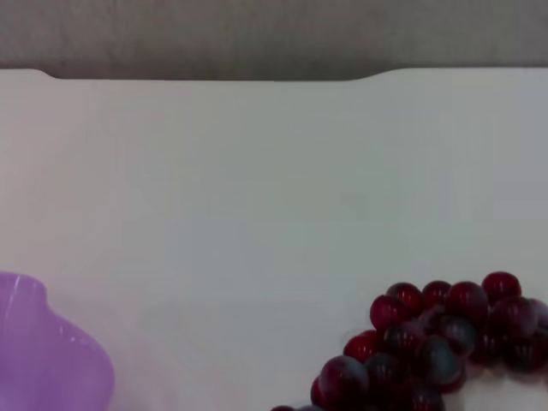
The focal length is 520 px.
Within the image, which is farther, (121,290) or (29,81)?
(29,81)

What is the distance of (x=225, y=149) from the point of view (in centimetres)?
44.4

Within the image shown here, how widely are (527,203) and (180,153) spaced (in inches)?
10.70

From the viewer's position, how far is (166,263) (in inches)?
13.30

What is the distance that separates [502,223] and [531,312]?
101 millimetres

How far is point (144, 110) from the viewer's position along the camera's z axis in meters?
0.52

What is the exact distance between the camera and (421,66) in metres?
0.49

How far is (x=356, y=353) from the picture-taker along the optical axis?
0.23 metres

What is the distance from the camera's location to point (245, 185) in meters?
0.40

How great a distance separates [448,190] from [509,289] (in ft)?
0.39

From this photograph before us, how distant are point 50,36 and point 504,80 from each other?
0.47 m

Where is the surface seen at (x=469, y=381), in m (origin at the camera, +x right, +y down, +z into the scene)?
(0.090, 0.083, 0.248)

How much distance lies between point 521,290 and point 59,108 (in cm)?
47.1

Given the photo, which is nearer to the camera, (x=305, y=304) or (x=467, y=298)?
(x=467, y=298)

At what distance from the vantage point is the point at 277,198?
381mm

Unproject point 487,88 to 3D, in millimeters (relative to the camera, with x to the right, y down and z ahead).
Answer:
(182, -104, 459)

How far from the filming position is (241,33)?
1.669 feet

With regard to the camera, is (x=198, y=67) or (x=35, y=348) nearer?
(x=35, y=348)

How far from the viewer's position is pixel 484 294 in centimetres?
25.2

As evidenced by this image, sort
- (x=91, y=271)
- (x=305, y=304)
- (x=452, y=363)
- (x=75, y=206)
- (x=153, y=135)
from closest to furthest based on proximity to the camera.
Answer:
1. (x=452, y=363)
2. (x=305, y=304)
3. (x=91, y=271)
4. (x=75, y=206)
5. (x=153, y=135)

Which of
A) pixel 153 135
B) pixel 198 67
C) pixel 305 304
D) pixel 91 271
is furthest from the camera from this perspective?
pixel 198 67

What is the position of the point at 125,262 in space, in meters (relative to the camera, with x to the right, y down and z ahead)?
(-0.102, 0.037, 0.343)

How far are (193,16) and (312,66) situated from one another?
126mm
